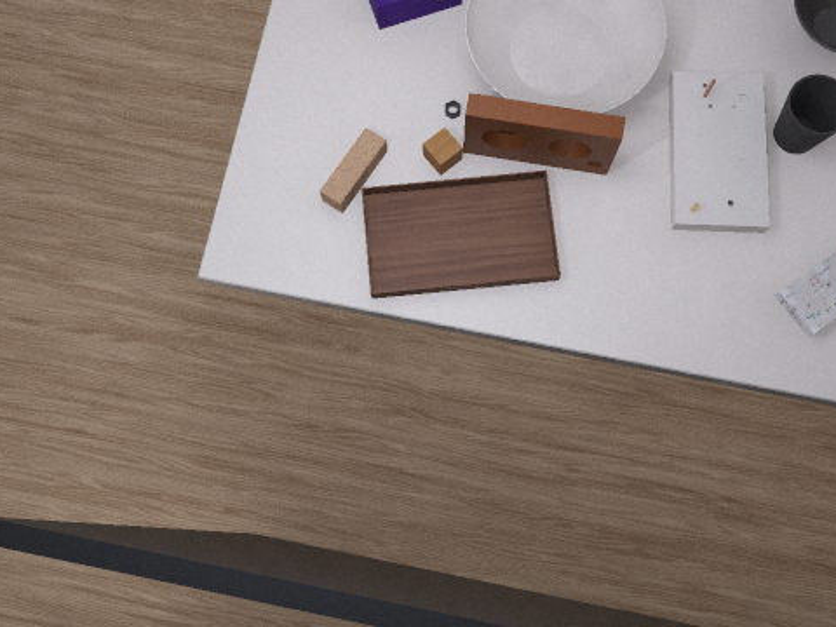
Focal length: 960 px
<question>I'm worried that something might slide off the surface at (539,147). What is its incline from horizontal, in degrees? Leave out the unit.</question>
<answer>90</answer>
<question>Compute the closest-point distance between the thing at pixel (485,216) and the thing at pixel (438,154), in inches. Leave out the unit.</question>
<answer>0.6</answer>
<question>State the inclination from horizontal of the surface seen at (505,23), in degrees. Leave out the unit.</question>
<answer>40</answer>
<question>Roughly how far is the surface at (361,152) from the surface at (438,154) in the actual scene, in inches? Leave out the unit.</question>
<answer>3.6</answer>
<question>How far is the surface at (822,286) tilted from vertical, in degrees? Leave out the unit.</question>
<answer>90</answer>
